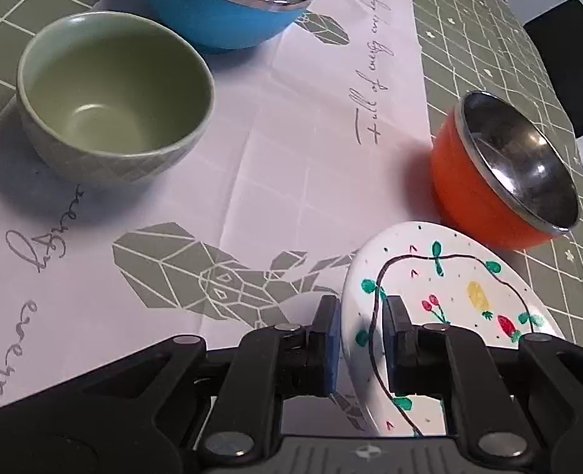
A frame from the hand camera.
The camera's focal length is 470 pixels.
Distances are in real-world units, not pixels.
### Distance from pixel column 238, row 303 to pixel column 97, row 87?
Around 14.0 centimeters

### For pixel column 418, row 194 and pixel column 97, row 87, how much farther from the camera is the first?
Around 10.9 centimeters

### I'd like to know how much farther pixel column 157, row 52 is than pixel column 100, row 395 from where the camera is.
Around 15.2 centimeters

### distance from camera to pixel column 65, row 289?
Around 19.0 centimeters

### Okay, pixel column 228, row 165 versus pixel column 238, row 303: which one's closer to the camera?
Pixel column 238, row 303

